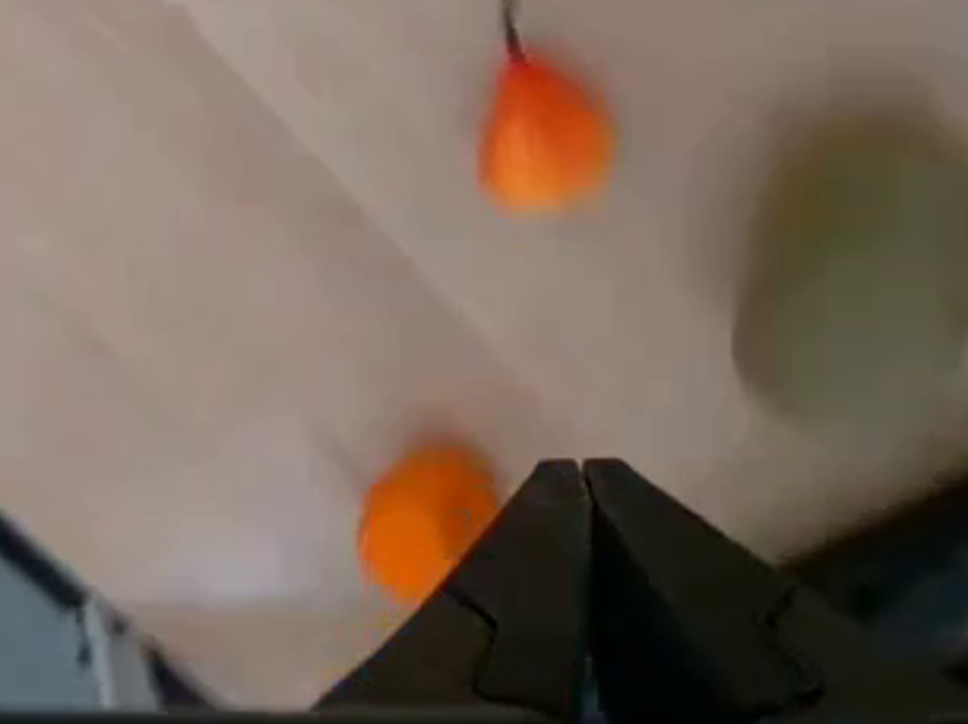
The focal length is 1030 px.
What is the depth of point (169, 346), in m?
0.31
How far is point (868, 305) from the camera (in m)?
0.21
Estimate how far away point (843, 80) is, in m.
0.23
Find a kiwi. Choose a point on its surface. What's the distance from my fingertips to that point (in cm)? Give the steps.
Where the fingertips would meet: pixel (575, 500), depth ≈ 10.9 cm
Kiwi: pixel (871, 254), depth ≈ 20.7 cm
Forward = object depth − fingertip depth = 20.7 − 10.9 = 9.8 cm
Right of the fingertips ≈ 6.9 cm
Down from the fingertips ≈ -3.3 cm
Total distance = √(forward² + right² + down²) = √(9.8² + 6.9² + (-3.3)²) = 12.4 cm
